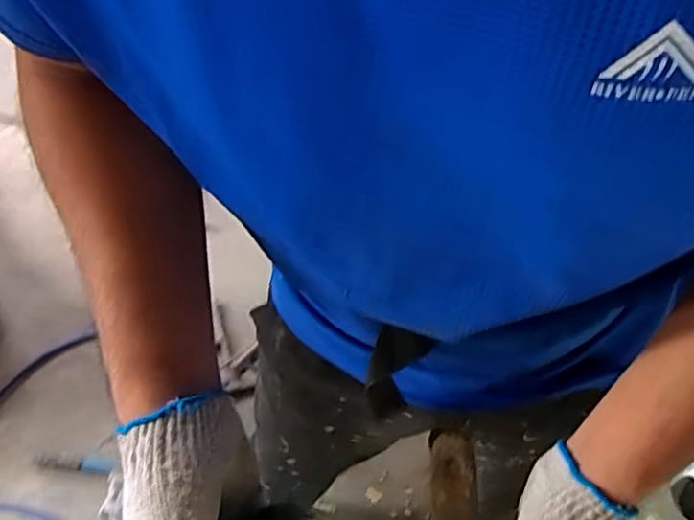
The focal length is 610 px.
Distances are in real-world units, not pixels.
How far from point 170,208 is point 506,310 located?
0.688ft

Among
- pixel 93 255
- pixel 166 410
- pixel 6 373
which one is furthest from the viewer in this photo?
pixel 6 373

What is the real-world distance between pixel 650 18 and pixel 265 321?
0.465 m

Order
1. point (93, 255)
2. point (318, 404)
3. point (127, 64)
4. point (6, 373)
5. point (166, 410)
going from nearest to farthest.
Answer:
1. point (127, 64)
2. point (166, 410)
3. point (93, 255)
4. point (318, 404)
5. point (6, 373)

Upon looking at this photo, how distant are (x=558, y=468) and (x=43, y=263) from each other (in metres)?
1.431

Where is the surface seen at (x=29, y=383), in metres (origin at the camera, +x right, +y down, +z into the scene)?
(-0.665, 0.271, 1.337)

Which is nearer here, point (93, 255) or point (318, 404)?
point (93, 255)

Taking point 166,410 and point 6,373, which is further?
point 6,373

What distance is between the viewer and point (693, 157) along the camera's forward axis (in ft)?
0.660

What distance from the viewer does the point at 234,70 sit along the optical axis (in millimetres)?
232

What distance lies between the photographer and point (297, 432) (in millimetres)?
652

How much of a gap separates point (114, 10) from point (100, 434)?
121.2 cm

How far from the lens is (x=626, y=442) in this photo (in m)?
0.302

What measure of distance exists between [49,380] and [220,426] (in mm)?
1171

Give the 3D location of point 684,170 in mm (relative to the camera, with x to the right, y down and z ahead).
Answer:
(118, -30, 208)

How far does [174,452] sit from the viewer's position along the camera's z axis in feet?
1.026

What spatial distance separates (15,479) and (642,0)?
1.405 meters

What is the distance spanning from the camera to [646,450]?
0.962ft

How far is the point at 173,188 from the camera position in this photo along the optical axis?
39.2 centimetres

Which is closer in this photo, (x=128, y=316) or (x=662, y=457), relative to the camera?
(x=662, y=457)

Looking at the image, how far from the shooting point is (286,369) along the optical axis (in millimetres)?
582

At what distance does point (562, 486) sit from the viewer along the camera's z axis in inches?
11.96

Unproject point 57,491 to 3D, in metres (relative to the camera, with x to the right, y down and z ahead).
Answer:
(-0.560, 0.460, 1.203)
